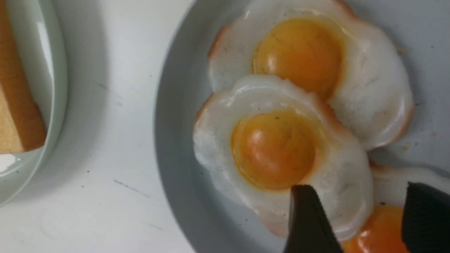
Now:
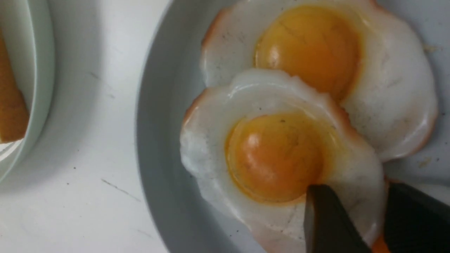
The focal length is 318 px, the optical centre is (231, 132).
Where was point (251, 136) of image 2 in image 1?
[252, 132]
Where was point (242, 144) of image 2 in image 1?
[245, 139]
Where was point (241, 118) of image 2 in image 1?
[243, 117]
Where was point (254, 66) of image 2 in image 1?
[252, 72]
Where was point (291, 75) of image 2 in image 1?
[282, 78]
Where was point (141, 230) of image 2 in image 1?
[153, 225]
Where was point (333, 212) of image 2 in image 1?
on the gripper
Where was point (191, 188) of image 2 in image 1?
[199, 183]
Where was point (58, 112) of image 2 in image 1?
[73, 121]
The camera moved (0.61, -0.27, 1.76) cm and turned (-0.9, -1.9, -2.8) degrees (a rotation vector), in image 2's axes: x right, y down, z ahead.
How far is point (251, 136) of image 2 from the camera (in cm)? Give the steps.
Match in image 1: (252, 132)
Lens distortion: small
Without the rotation = (252, 132) rotated by (0.9, 1.9, 2.8) degrees = (263, 128)
Disparity in x = 263 - 251 = 12 px
Pixels from centre = 263 - 231 = 32 px
Depth = (focal length * move right - pixels from centre * move ahead) / disparity = (318 * 0.61 - 32 * 1.76) / 12 = (193.98 - 56.32) / 12 = 137.66 / 12 = 11.5 cm
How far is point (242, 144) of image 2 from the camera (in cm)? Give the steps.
Match in image 1: (245, 139)
Lens distortion: small
Without the rotation = (245, 139) rotated by (0.9, 1.9, 2.8) degrees = (255, 135)
Disparity in x = 255 - 242 = 13 px
Pixels from centre = 255 - 231 = 24 px
Depth = (focal length * move right - pixels from centre * move ahead) / disparity = (318 * 0.61 - 24 * 1.76) / 13 = (193.98 - 42.24) / 13 = 151.74 / 13 = 11.7 cm
